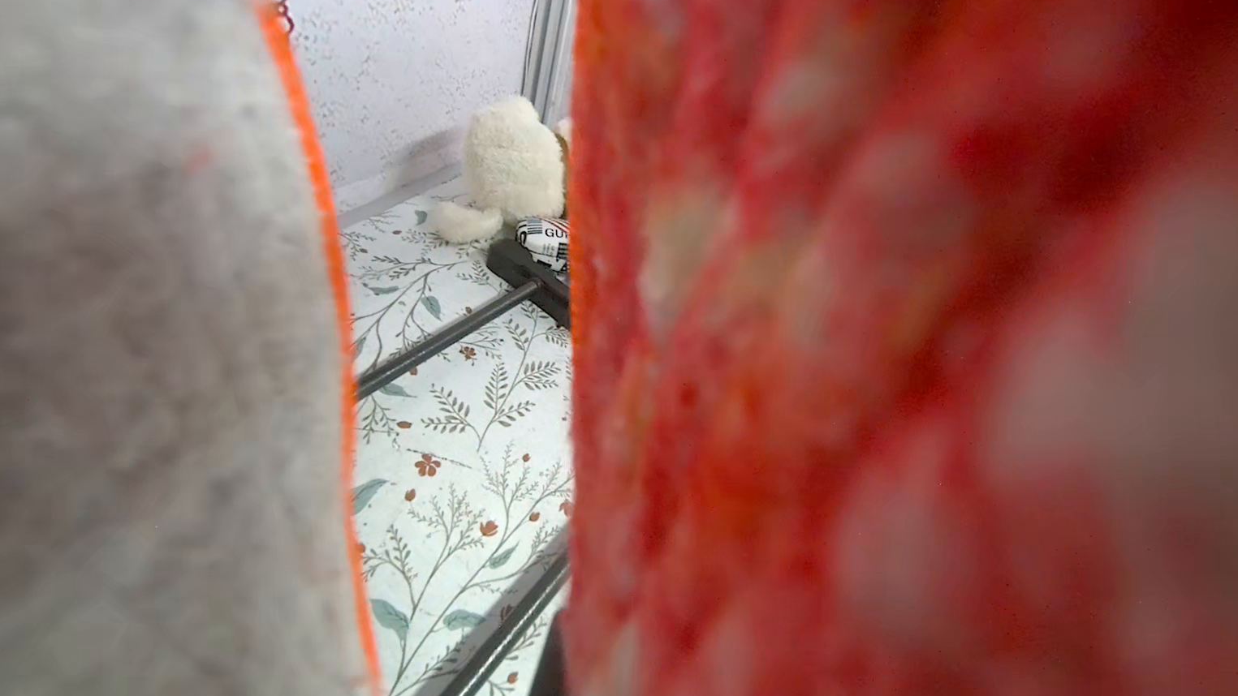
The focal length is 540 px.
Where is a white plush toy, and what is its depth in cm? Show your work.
Position in the image: (515, 156)
Opposite edges: (485, 237), (538, 117)
Size in the image = √((538 - 485)² + (237 - 117)²) = 131 px
Actual size ≈ 13.6 cm
Depth = focal length × actual size / size in the image = 540 × 13.6 / 131 = 56.1 cm
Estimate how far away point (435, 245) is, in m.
0.535
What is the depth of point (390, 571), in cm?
31.2
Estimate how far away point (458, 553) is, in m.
0.329
